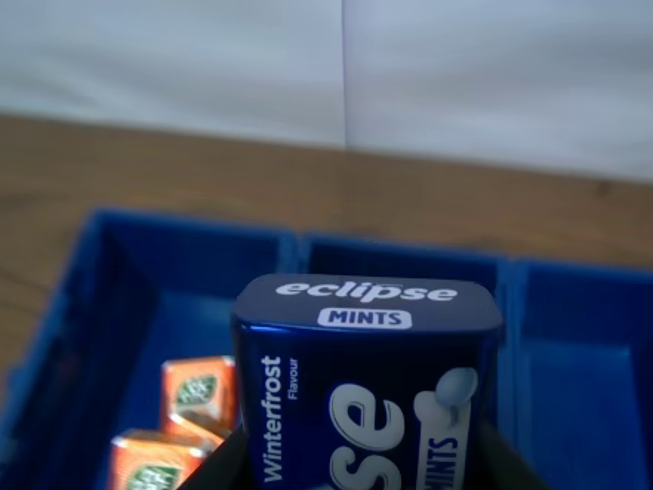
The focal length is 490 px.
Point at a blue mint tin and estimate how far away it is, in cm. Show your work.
Position in the image: (372, 400)
Endpoints: (242, 403), (480, 403)
Size in pixels = 480 − 242 = 238 px
Real size ≈ 3.5 cm
Depth = focal length × real size / size in pixels = 490 × 3.5 / 238 = 7.2 cm
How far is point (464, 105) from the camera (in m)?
0.304
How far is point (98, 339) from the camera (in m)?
0.232
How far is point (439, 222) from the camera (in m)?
0.332
